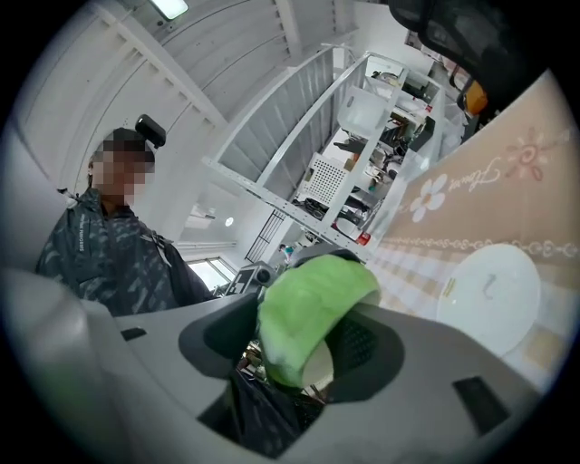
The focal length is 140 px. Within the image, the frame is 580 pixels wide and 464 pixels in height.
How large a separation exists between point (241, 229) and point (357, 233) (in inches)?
265.67

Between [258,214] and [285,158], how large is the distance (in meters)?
6.167

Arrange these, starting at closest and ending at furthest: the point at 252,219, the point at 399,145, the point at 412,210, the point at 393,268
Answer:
the point at 393,268 < the point at 412,210 < the point at 399,145 < the point at 252,219

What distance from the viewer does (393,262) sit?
1.149ft

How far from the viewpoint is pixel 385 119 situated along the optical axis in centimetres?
59.0

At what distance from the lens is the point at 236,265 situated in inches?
245.32

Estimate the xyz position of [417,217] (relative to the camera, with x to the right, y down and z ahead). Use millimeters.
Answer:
(387, -32, 335)

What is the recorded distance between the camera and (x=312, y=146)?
105.7cm

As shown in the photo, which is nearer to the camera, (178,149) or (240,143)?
(240,143)

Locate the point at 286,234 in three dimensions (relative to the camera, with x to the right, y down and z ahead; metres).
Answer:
(-0.242, 0.297, 6.742)

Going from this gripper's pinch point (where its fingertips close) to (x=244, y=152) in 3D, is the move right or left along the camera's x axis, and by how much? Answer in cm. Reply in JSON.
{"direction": "left", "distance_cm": 37.2}

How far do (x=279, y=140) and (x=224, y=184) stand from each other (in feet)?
14.991

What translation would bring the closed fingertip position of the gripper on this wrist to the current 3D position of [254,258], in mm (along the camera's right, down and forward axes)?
(-1911, 1506, 6669)

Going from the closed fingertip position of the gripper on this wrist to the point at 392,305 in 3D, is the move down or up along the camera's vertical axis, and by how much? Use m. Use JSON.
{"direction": "down", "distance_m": 0.125}

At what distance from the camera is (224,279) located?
5.107 m

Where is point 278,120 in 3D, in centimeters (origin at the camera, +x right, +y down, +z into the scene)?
(-12.1, -99.2, 107.5)

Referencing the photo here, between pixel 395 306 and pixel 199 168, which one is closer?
pixel 395 306

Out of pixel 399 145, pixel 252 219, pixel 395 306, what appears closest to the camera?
pixel 395 306

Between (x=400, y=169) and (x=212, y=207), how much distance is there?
5832 mm

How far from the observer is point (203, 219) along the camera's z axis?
4.920 meters

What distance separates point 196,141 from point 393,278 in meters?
2.195

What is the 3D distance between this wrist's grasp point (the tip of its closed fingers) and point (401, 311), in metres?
0.284

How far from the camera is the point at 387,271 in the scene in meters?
0.355

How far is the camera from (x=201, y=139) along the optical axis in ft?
4.590

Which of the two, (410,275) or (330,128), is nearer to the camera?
(410,275)

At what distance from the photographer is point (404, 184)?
0.799 meters

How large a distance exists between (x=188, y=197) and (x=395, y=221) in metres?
2.000
